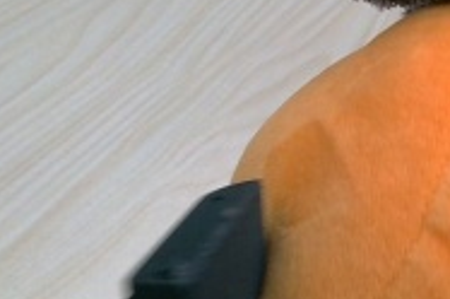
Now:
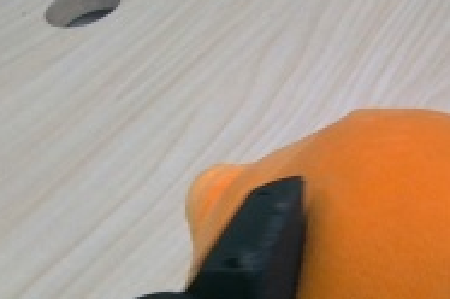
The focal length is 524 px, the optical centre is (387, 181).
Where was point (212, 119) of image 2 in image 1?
[27, 71]
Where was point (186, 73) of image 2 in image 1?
[2, 28]
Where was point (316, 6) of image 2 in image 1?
out of view
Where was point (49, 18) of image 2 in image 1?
out of view
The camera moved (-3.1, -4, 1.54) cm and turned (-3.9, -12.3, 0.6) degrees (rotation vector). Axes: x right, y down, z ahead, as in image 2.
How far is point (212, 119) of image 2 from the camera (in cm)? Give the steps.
Same point in image 1: (27, 71)
Lens distortion: too large to triangulate
Estimated depth ~ 27.1 cm
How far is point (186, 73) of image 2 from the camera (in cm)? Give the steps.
Same point in image 1: (2, 28)
Lens distortion: too large to triangulate
Estimated depth ~ 29.6 cm
